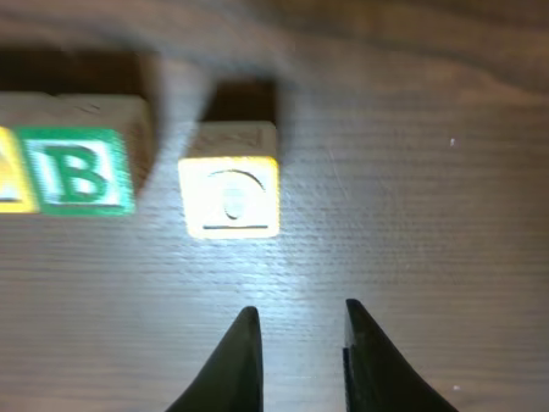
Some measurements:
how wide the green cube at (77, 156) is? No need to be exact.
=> 1 inch
